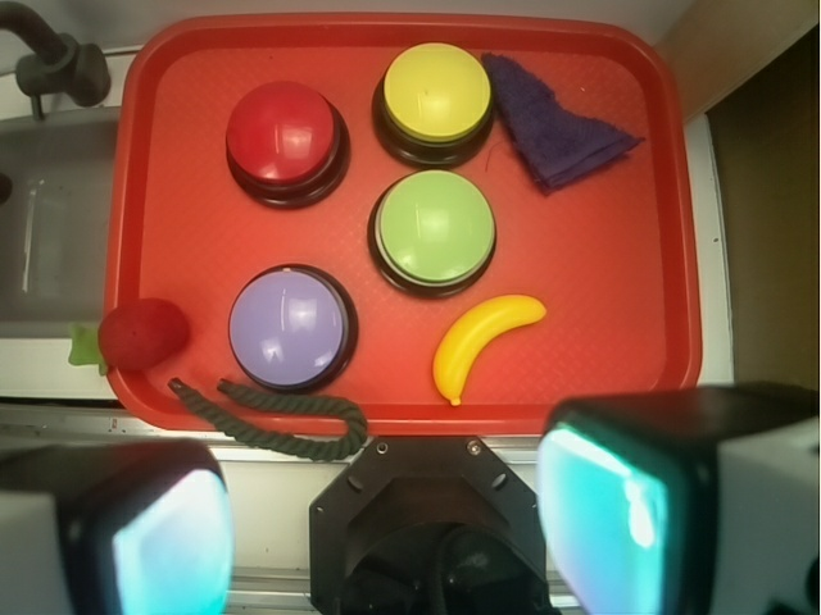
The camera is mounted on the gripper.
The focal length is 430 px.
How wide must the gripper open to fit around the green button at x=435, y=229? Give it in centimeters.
~8 cm.
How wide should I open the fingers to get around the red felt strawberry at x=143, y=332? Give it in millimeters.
~42 mm.
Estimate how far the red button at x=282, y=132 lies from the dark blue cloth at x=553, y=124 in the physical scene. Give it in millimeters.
~186 mm.
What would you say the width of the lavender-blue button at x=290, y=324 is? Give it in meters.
~0.07 m.
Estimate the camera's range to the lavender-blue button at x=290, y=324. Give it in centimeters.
~26 cm.
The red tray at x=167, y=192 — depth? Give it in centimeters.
~30 cm.
